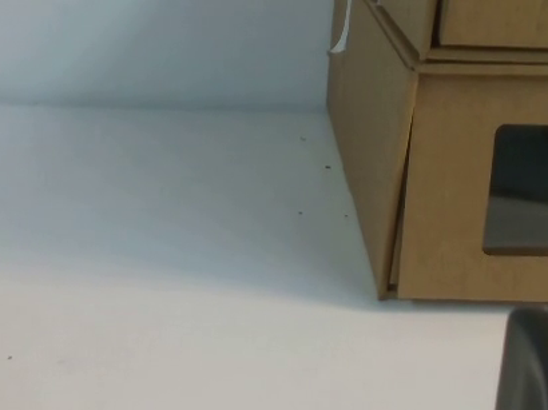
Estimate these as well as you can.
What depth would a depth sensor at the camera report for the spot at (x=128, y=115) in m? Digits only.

0.684

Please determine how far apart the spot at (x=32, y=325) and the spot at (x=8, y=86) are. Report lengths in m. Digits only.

0.329

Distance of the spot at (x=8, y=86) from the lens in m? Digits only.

0.677

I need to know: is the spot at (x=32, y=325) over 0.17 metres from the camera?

Yes

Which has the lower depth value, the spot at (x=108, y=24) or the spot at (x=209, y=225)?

spot at (x=209, y=225)

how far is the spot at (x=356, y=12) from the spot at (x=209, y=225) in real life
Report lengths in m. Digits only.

0.176

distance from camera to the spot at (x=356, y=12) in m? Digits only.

0.548

